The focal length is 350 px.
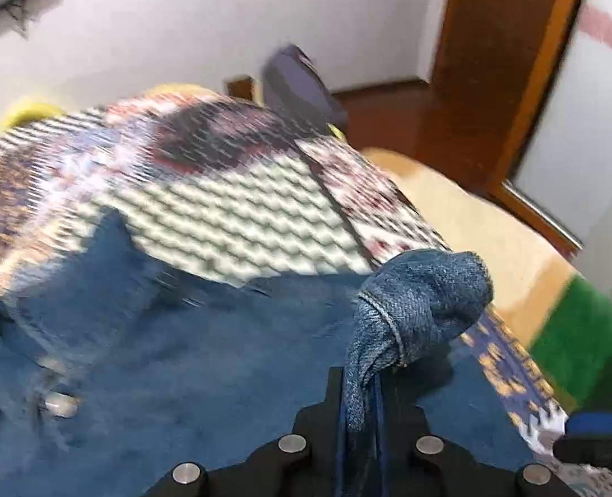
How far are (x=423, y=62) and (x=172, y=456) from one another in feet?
7.724

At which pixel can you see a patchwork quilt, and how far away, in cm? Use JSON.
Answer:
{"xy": [249, 210], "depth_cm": 33.9}

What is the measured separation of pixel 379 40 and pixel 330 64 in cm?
34.5

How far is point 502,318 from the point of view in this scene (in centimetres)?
23.9

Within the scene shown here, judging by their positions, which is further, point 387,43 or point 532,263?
point 387,43

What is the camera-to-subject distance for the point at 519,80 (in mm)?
1371

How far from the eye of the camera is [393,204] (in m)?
0.330

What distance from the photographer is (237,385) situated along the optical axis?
0.213 metres

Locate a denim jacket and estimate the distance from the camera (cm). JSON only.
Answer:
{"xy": [165, 355], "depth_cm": 22.1}

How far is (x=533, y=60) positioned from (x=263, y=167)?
1660 millimetres

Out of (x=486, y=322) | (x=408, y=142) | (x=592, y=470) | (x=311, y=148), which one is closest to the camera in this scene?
(x=592, y=470)

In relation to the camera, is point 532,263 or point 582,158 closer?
point 532,263

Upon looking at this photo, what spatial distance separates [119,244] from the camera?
0.239 m

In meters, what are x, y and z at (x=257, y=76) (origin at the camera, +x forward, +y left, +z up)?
(1.474, 0.252, 0.808)

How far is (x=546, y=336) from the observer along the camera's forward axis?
0.722 feet

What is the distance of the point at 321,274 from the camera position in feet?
0.905

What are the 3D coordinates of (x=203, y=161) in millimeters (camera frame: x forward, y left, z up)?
(399, 126, 107)

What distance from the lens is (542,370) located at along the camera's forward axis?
0.668ft

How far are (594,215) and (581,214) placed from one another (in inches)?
2.27
